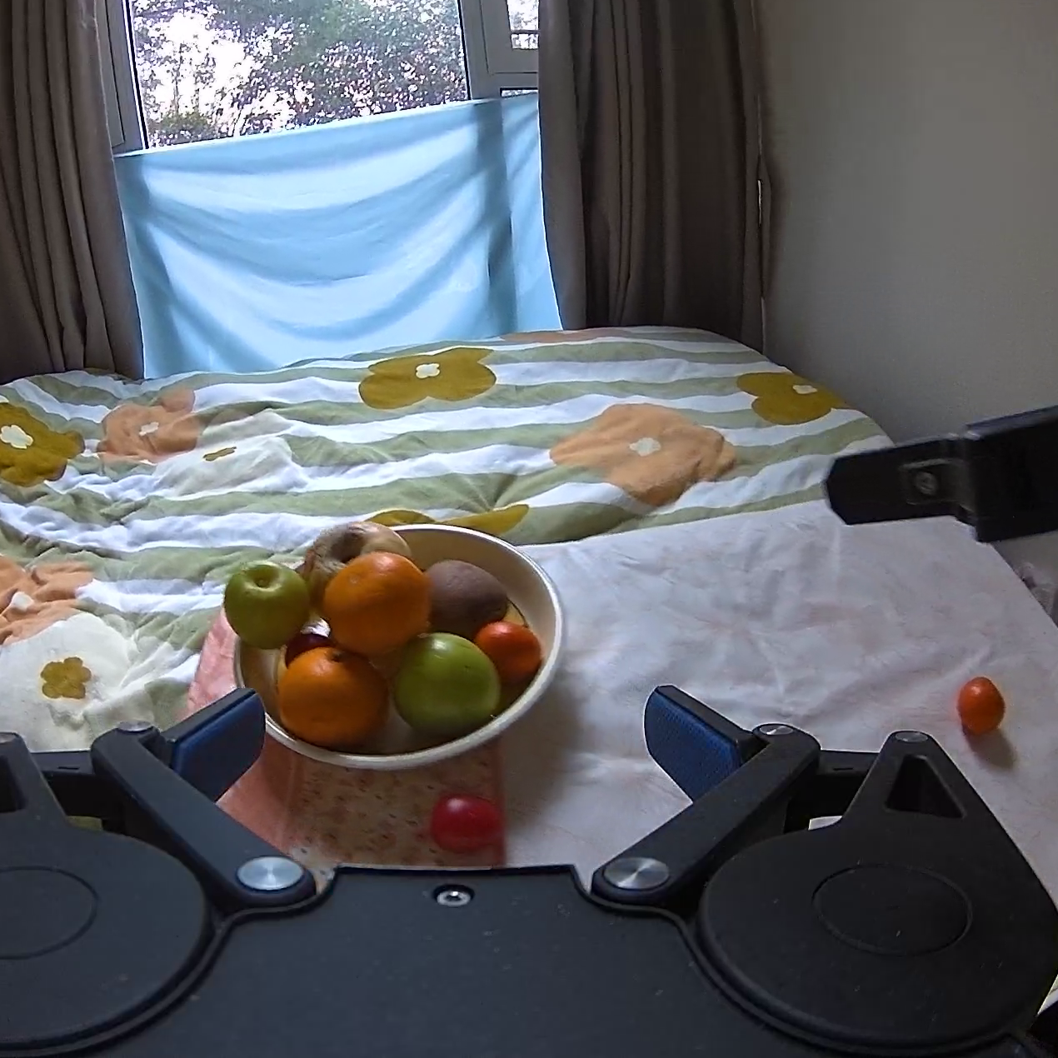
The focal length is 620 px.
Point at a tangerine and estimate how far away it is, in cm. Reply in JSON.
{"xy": [376, 601], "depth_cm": 31.6}
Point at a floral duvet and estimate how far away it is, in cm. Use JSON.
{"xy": [47, 536], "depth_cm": 88.8}
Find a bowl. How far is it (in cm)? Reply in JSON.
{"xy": [394, 747], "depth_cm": 32.0}
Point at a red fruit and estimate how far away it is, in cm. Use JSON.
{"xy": [464, 822], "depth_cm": 27.5}
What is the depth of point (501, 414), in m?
1.052
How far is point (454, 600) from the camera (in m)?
0.375
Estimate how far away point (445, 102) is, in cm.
128.5
